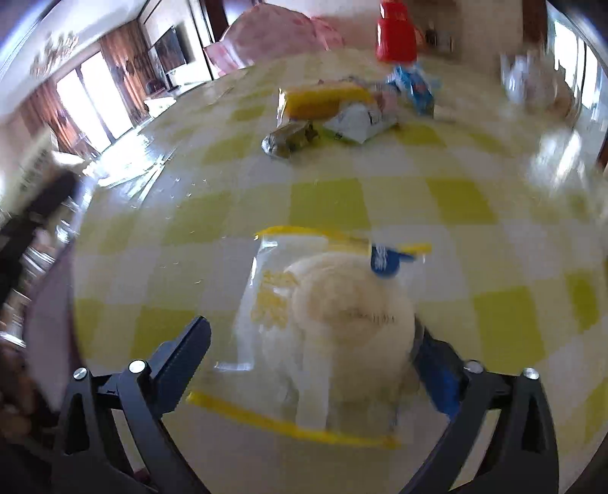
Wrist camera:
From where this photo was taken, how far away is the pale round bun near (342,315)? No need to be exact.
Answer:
Roughly 92 mm from the viewpoint.
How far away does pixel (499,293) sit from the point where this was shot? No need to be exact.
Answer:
Maybe 122 mm.
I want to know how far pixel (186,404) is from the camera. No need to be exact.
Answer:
Maybe 109 mm.
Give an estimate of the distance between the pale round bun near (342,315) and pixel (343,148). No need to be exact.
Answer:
The distance is about 199 mm.
